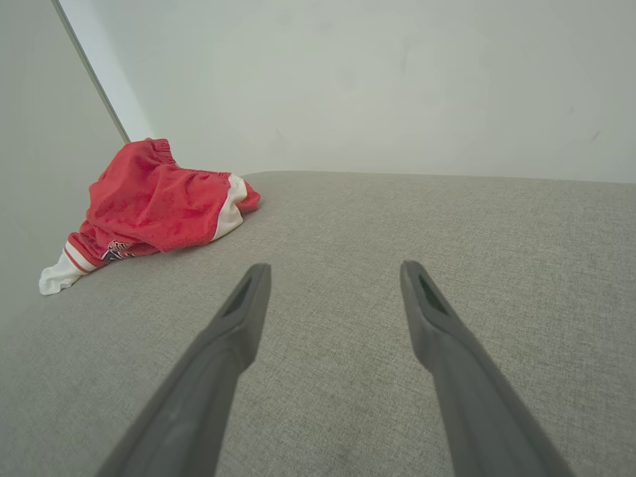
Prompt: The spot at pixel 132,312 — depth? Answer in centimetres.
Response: 31.8cm

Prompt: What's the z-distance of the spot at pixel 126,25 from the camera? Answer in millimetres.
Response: 949mm

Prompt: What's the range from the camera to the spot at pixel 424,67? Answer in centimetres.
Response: 53.0cm

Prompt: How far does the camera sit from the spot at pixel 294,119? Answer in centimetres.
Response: 74.9cm

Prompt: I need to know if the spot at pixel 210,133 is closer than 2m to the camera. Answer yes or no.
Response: Yes

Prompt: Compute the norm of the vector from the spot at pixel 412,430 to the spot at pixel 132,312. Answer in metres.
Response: 0.281m

